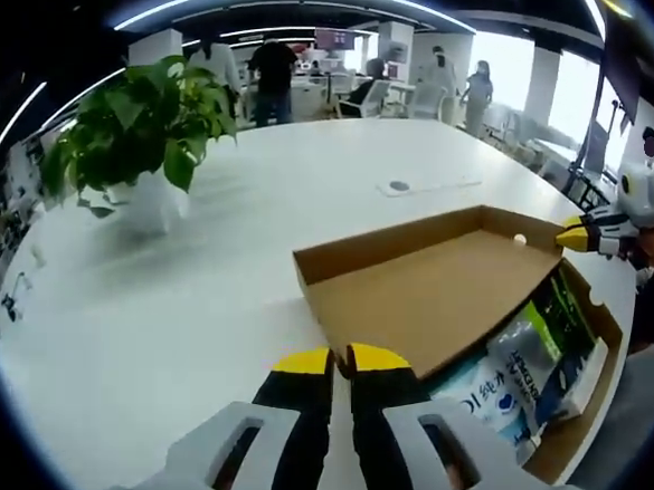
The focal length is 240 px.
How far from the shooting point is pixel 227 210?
15.80 inches

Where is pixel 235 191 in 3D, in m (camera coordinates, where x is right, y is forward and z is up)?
(-0.189, 0.452, 0.109)

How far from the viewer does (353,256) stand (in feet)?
0.842

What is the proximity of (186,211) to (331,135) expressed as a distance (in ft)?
1.698

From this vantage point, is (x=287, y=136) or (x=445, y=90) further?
(x=445, y=90)

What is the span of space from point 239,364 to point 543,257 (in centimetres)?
37.2

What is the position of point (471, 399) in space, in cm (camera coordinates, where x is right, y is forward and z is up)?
(11.5, 13.5, -12.7)

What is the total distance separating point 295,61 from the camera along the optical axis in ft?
6.665

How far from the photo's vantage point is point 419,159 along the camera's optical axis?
585 mm

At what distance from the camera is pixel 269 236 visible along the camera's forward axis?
0.349 metres

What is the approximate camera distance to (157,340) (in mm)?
213

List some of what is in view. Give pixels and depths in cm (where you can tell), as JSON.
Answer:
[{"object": "potted plant", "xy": [143, 132]}, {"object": "open cardboard shoe box", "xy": [596, 380]}, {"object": "white table", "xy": [143, 310], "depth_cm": 24.1}]

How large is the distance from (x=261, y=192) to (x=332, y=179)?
0.150 m

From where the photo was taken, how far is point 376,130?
78.5cm

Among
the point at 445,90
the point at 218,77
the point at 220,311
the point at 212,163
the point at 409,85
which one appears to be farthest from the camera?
the point at 409,85

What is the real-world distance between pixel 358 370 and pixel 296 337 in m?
0.162

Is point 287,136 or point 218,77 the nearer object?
point 287,136

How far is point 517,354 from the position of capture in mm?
139
